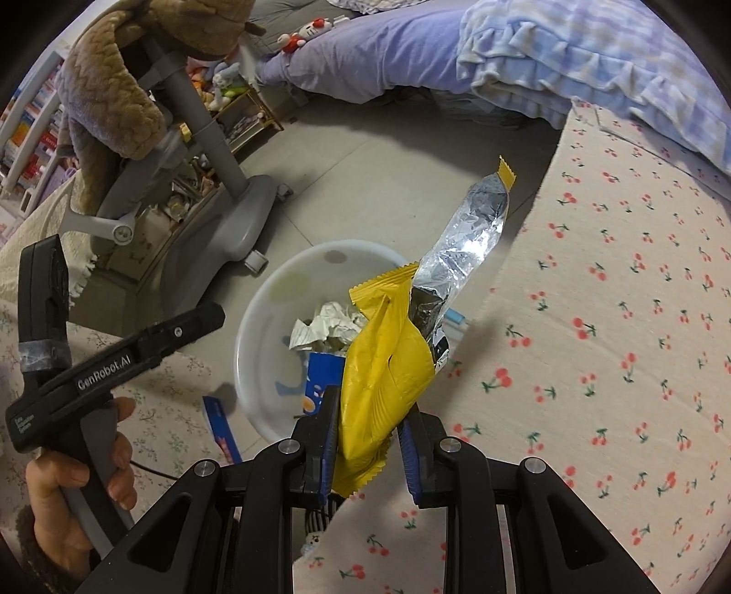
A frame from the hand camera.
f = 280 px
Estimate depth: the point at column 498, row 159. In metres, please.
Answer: Around 0.589 metres.
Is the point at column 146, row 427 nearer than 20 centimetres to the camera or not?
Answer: Nope.
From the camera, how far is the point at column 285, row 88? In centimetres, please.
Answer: It's 112.6 centimetres away.
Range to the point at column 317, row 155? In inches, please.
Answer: The point at column 317, row 155 sits about 36.3 inches away.
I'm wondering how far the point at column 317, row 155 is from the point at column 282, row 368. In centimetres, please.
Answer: Roughly 93.1 centimetres in a straight line.
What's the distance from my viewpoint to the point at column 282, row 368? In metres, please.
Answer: 0.296 metres or so.
